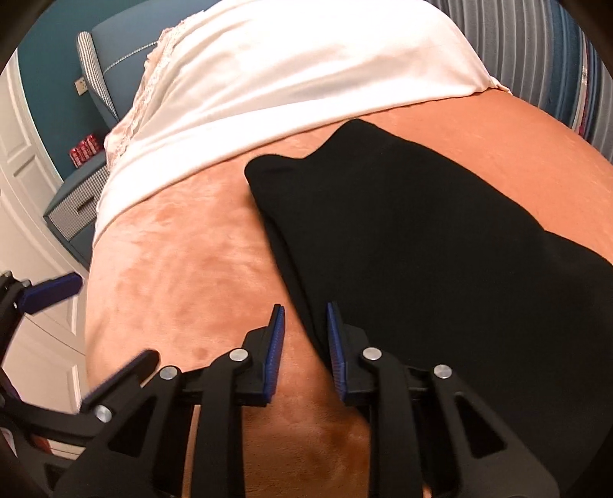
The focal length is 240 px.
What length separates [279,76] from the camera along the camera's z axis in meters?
0.363

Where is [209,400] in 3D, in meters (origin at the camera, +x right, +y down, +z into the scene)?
(-0.028, 0.043, 0.054)

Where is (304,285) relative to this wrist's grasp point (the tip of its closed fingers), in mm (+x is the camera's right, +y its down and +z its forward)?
(-2, -16, 11)

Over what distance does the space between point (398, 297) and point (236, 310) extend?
100 millimetres

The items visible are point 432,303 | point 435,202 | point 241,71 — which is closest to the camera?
point 432,303

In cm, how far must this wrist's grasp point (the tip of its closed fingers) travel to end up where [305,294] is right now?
1.4

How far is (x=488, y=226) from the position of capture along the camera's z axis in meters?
0.118

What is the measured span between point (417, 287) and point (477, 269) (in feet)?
0.133

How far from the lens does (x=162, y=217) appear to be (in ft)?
0.722

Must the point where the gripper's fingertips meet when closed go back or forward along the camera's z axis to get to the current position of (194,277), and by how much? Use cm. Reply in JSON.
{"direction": "forward", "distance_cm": 3.6}

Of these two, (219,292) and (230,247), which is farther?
(230,247)

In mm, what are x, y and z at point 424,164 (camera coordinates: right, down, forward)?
(97, -70, 163)

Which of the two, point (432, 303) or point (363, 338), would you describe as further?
point (432, 303)

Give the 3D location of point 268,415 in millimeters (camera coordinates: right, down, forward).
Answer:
(-19, 87, 101)

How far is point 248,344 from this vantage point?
90mm

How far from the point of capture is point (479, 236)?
4.68 inches

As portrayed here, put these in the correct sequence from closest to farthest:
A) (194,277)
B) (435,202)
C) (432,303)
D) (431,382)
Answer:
(431,382), (432,303), (435,202), (194,277)

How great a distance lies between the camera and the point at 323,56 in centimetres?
35.4

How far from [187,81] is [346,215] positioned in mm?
488

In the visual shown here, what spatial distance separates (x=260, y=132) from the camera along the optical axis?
0.316 m

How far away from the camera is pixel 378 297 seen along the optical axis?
0.125 m

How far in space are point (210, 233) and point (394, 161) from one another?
0.172 meters

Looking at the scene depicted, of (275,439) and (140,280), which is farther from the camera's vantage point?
(140,280)

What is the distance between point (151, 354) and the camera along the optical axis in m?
0.091

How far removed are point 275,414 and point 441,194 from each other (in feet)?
0.575

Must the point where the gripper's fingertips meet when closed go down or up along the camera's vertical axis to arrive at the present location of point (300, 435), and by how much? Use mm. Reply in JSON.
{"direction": "down", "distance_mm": 57}

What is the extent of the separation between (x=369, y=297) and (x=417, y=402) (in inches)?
2.72
